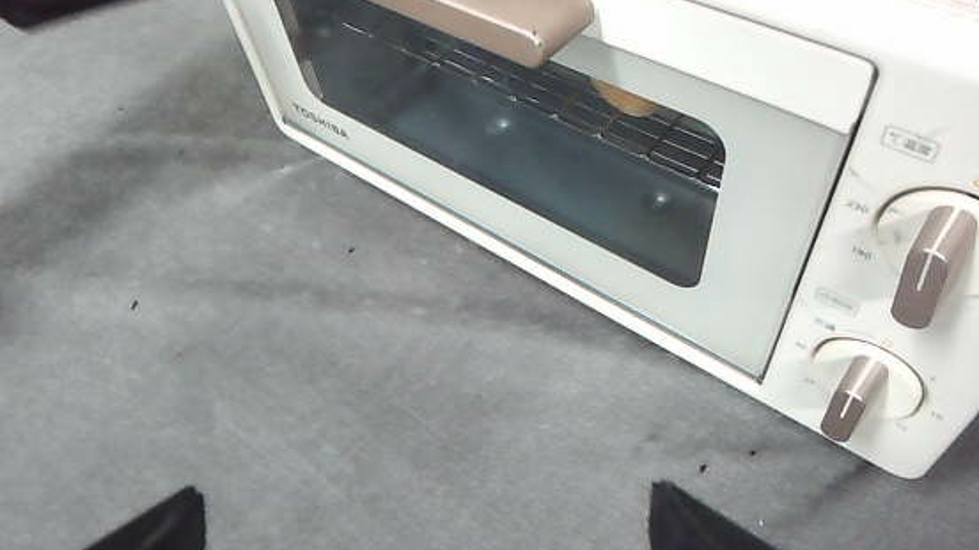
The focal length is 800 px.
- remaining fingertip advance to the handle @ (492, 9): 6.1 inches
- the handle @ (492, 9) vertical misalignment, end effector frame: up by 2.8 inches
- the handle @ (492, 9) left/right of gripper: right
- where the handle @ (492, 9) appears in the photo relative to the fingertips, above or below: above
